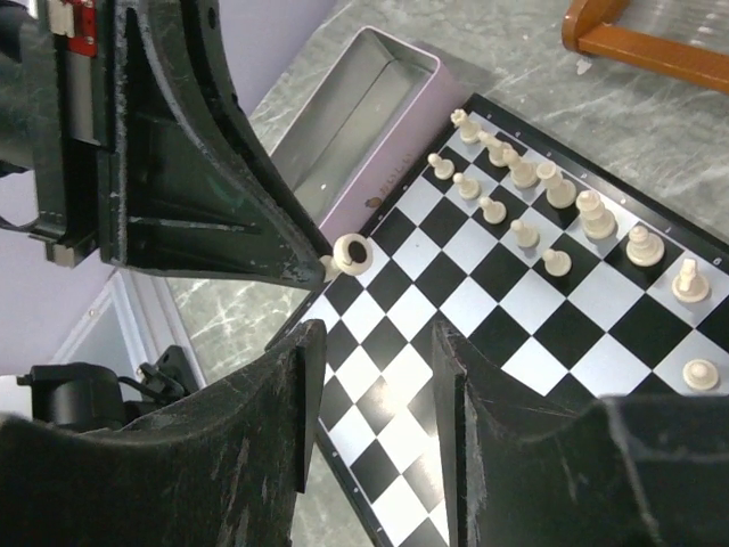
Q1. Along the approach vector, what's the offset from the TCP to the small cream plastic pawn @ (493,210)?
A1. 0.172 m

Q2. Tell me how far the end effector's fingertips are from the board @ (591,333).
A2. 0.187 m

Q3. My fingers vs the small cream plastic pawn @ (493,210): how far apart, left to right?
A3. Right by 0.072 m

